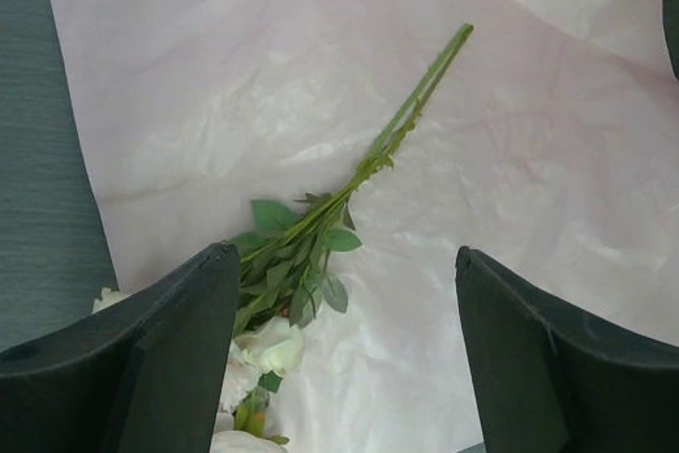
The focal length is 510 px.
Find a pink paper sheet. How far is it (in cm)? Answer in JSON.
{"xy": [248, 25], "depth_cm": 43.8}
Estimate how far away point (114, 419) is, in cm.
7.3
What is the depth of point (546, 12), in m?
0.51
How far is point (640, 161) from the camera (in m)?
0.47
